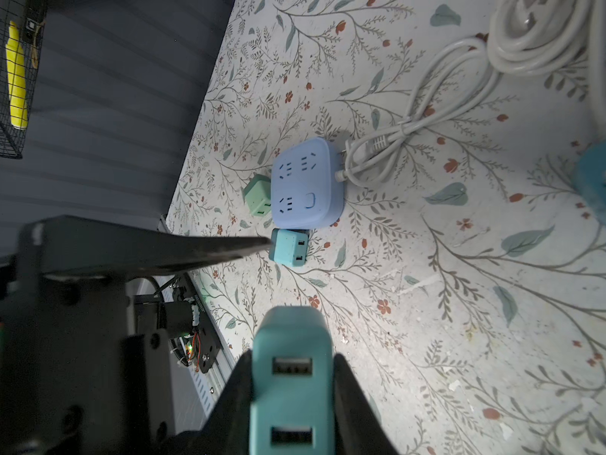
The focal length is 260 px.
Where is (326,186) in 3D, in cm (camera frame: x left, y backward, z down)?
(-2.5, -28.0, -4.2)

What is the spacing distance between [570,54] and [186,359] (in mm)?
635

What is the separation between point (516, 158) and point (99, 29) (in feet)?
2.128

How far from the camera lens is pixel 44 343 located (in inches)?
3.28

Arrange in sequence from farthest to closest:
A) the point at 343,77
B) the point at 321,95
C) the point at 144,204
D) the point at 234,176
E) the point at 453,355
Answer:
1. the point at 144,204
2. the point at 234,176
3. the point at 321,95
4. the point at 343,77
5. the point at 453,355

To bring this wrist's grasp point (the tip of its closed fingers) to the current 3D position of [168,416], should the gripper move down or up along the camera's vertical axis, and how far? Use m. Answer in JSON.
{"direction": "down", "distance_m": 0.043}

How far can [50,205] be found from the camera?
523mm

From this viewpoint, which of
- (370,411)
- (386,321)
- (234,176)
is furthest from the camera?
(234,176)

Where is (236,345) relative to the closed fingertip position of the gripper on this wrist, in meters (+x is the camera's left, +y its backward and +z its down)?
(0.105, -0.317, 0.130)

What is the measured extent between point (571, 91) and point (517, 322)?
0.157 meters

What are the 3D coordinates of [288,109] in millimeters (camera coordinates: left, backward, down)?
(24, -378, -165)

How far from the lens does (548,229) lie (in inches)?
7.32

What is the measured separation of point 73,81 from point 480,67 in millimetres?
635

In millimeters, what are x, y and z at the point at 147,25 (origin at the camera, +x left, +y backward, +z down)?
(304, -476, -368)

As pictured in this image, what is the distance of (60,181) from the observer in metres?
0.512

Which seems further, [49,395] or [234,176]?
[234,176]

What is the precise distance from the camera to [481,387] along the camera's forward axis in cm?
20.4

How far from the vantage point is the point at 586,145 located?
0.582ft

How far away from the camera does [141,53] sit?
0.490 metres

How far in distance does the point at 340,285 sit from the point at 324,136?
17.5 cm

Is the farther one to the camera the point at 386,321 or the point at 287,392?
the point at 386,321

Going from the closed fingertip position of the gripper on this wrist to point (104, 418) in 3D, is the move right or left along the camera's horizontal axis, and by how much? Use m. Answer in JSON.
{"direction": "left", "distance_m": 0.074}

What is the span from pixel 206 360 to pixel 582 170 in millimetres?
510

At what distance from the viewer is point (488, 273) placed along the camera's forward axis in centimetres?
20.6

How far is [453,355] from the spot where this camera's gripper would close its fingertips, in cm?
18.4

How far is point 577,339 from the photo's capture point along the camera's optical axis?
6.83 inches
